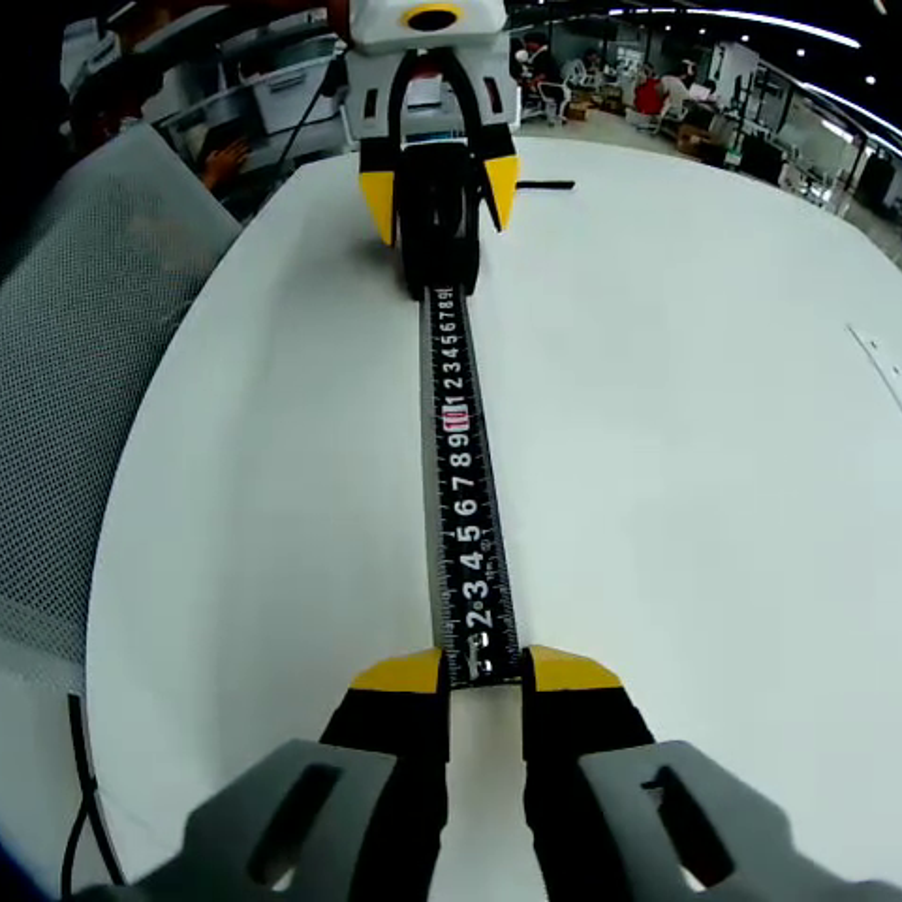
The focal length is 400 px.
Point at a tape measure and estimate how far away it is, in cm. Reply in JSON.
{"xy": [472, 609], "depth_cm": 12.3}
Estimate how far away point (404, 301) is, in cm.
21.6
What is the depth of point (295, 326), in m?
0.208
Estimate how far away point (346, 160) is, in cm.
39.7
